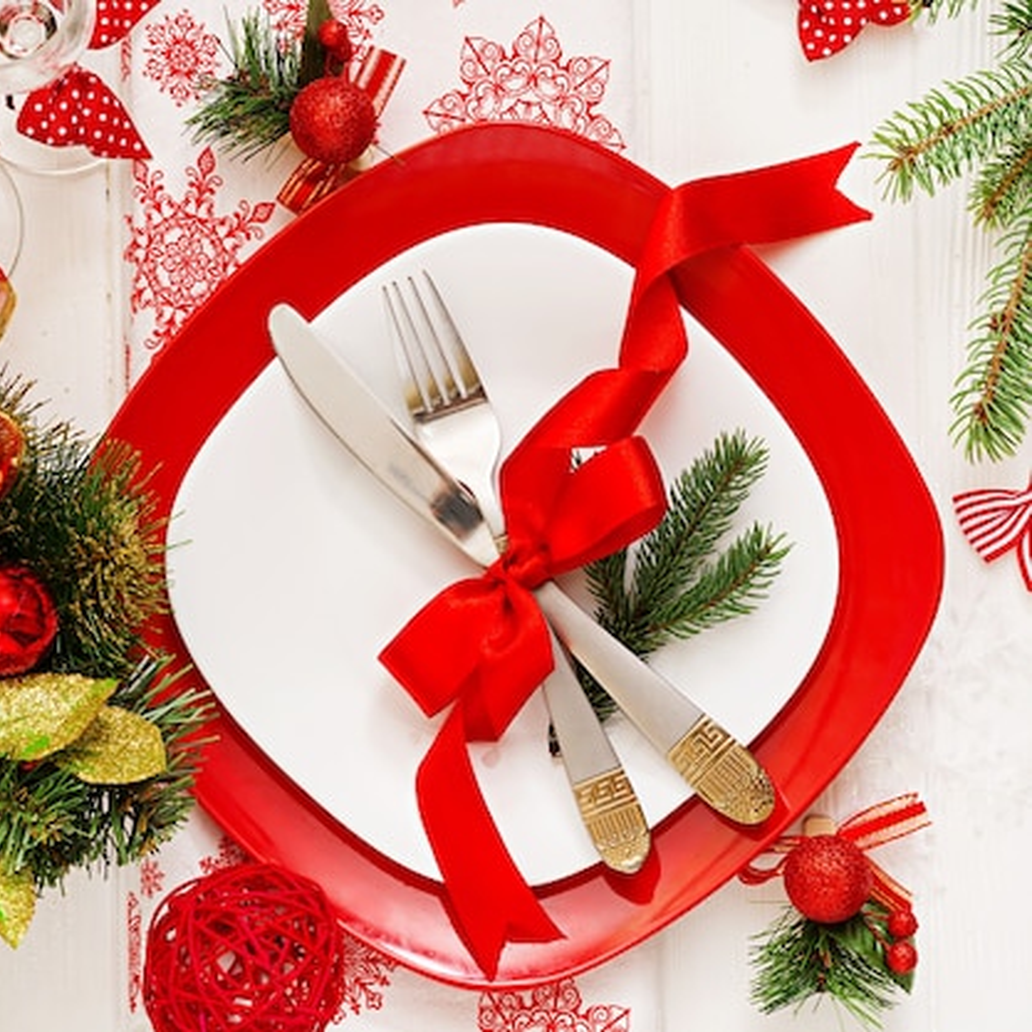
The green fir sprig @ [691, 558] is how far from the camera, in centimeters? A rough figure will do.
74
What is the Euclidean distance between point [592, 815] and the red ribbon bow @ [567, 533], in centimeters? A rough figure will do.
9
Let me know whether the silver fork @ [476, 466] is farther from the camera than 30 centimeters. Write 1 for yes and 0 for no.
1
Not the pixel distance, the real one: how far is the green fir sprig @ [691, 558] from the silver fork @ [476, 466], in centimeters? A rough figure will do.
7
Estimate the distance between the camera and the red ribbon bow @ [567, 533]. Report lengths in centimeters. A rough figure will do.
74
What's the distance to point [662, 887] from the camera position, in centimeters? A rough figure will do.
76
How far does the camera sit from point [439, 33], in centimeters? A rough figure will do.
77
